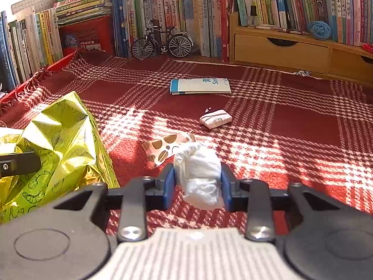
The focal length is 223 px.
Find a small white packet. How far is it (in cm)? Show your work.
Position in the image: (215, 118)
Edge pixels: (201, 123), (230, 115)
Apparent span = √((230 - 201)² + (123 - 115)²) = 30 px
True span ≈ 4.7 cm
Depth = focal length · true span / apparent span = 223 · 4.7 / 30 = 34.9 cm
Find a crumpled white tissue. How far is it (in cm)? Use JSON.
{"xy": [198, 173], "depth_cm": 13.2}
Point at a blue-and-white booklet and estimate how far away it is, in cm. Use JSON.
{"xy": [200, 85], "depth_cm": 43.3}
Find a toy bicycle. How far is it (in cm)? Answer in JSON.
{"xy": [163, 44], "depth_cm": 61.2}
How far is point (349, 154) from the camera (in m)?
0.266
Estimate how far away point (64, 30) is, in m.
0.632
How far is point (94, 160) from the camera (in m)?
0.157
